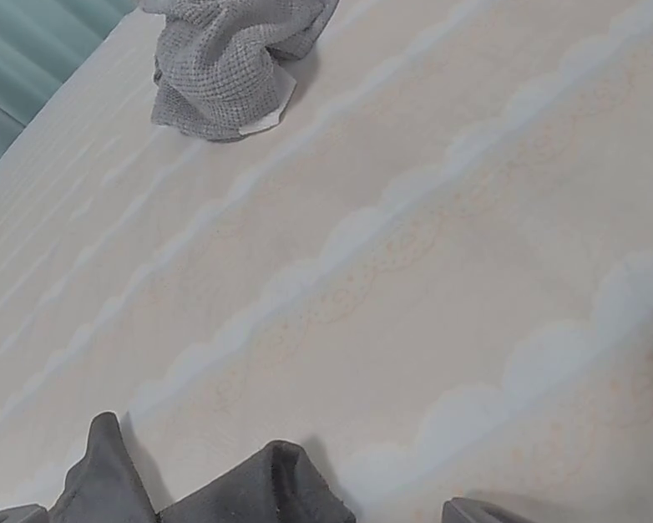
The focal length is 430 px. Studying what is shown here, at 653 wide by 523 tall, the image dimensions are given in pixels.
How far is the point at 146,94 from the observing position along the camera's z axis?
1.324 feet

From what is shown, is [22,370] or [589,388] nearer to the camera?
[589,388]

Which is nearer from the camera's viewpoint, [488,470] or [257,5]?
[488,470]

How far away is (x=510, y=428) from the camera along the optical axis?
103mm

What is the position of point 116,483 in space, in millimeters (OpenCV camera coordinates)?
(-81, 89, 146)

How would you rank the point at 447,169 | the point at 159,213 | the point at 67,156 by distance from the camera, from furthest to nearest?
1. the point at 67,156
2. the point at 159,213
3. the point at 447,169

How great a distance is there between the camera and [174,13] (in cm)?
21.2

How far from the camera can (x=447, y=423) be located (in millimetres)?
111

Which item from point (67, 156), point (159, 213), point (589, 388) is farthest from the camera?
point (67, 156)

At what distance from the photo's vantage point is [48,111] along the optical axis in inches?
34.29

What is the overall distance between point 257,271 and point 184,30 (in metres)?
0.16

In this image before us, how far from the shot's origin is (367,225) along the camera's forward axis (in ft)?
0.53

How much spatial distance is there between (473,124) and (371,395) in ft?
0.35

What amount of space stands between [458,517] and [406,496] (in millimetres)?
20

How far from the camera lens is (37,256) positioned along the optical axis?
351mm

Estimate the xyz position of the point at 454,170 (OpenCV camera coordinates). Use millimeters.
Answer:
(46, -32, 155)

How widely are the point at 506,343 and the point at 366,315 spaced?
0.148 ft

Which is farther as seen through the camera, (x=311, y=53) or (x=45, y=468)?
(x=311, y=53)

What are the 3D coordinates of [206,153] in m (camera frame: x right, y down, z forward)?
(-0.072, -0.067, 0.257)

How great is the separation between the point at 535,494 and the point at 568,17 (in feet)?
0.58

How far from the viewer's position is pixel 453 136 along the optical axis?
0.535 ft

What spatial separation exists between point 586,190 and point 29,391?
1.013 ft

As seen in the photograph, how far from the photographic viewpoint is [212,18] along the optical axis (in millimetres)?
208
